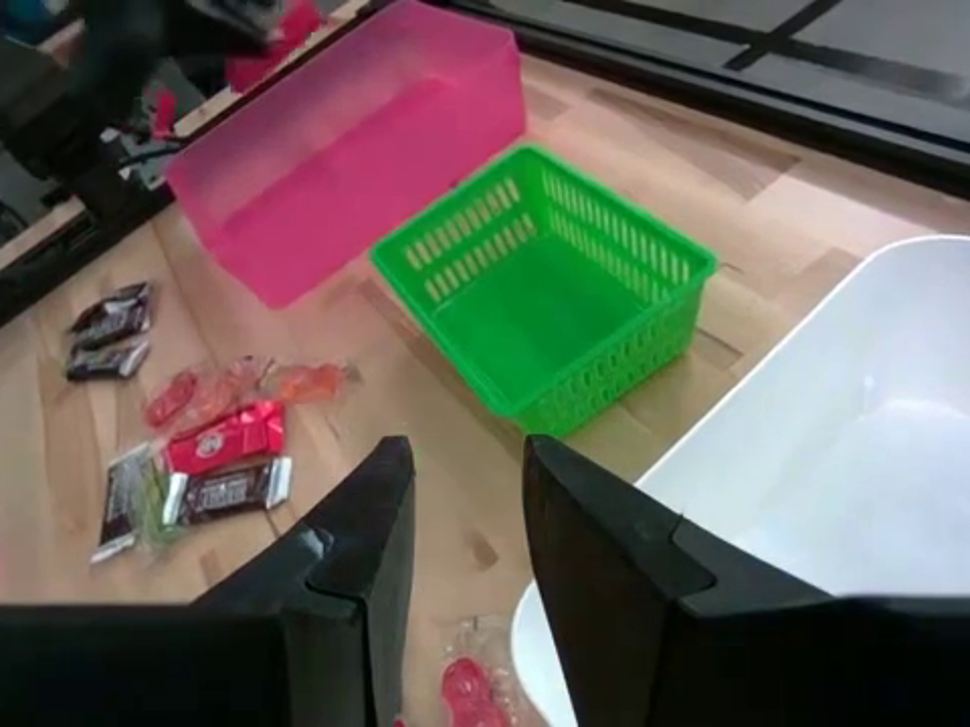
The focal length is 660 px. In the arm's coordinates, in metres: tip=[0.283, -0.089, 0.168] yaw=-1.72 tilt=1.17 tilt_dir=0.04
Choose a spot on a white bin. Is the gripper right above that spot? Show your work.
White bin: at (871, 465)
Where the gripper would land: below the image
Offset right in the image ≈ 0.097 m
Offset up in the image ≈ 0.078 m
Image right, in the arm's axes = (cos(yaw), sin(yaw)) = (cos(-1.72), sin(-1.72)) = (-0.149, -0.989)
Image up, in the arm's axes = (-sin(yaw), cos(yaw)) = (0.989, -0.149)
Move = offset right × image right + offset up × image up = 0.097 × (-0.149, -0.989) + 0.078 × (0.989, -0.149) = (0.063, -0.108) m
Goal = tip + move = (0.283, -0.089) + (0.063, -0.108) = (0.346, -0.197) m
Distance to move = √(0.063² + (-0.108)²) = 0.125 m
Lined up (within 0.02 m)? 0.125 ≥ 0.02, so no
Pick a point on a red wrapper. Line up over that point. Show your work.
Red wrapper: at (247, 435)
Where the gripper would land: below the image
Offset right in the image ≈ -0.191 m
Offset up in the image ≈ 0.174 m
Image right, in the arm's axes = (cos(yaw), sin(yaw)) = (cos(-1.72), sin(-1.72)) = (-0.149, -0.989)
Image up, in the arm's axes = (-sin(yaw), cos(yaw)) = (0.989, -0.149)
Move = offset right × image right + offset up × image up = -0.191 × (-0.149, -0.989) + 0.174 × (0.989, -0.149) = (0.201, 0.163) m
Goal = tip + move = (0.283, -0.089) + (0.201, 0.163) = (0.484, 0.074) m
Distance to move = √(0.201² + 0.163²) = 0.259 m
Lined up before the move (within 0.02 m)? 0.259 ≥ 0.02, so no
